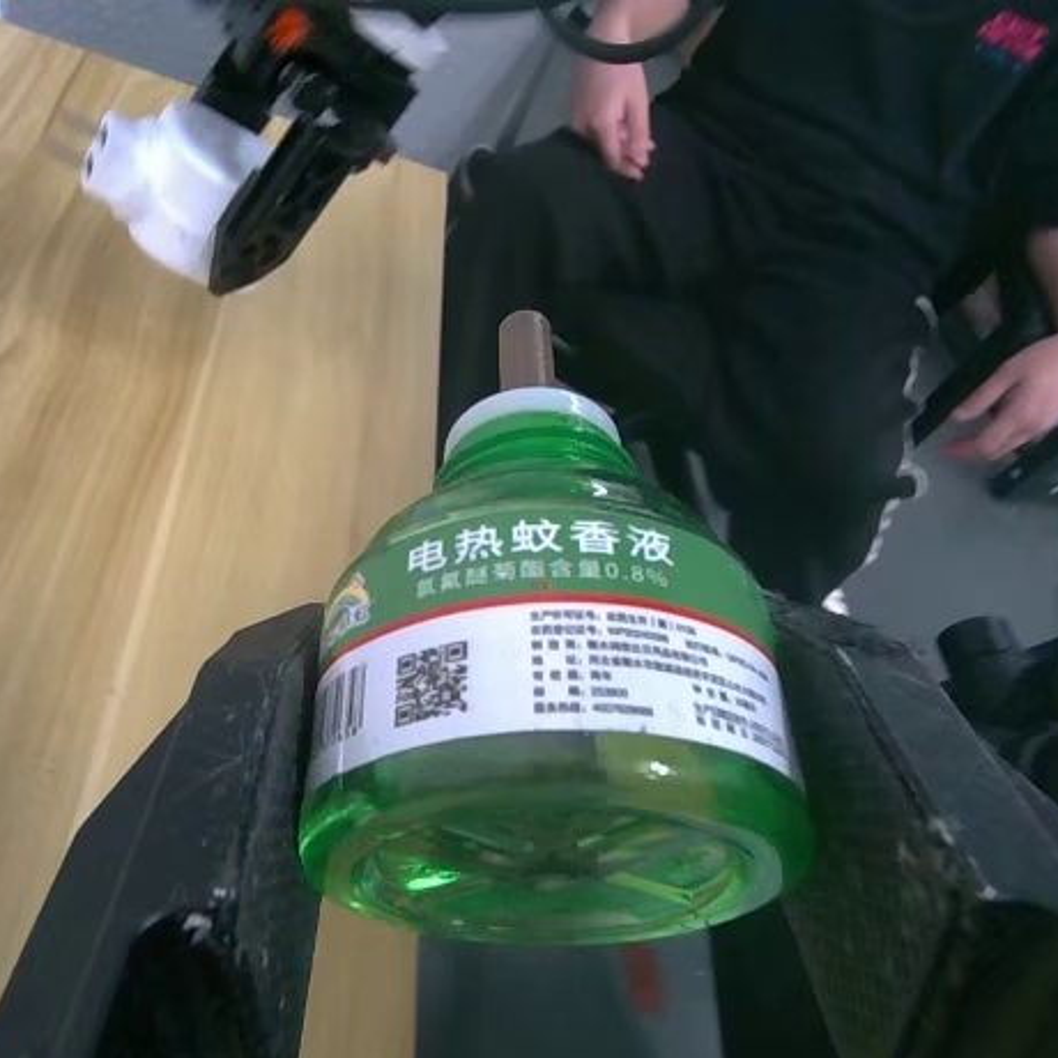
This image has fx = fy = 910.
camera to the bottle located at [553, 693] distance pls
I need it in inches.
Approx. 2.5 inches.
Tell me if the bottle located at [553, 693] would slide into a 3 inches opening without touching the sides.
Yep.
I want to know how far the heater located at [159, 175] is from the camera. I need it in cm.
Approx. 29.6 centimetres.
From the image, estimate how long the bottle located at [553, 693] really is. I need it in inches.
Approx. 2.2 inches.
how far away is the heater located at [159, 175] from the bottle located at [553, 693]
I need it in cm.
Approx. 28.8 centimetres.
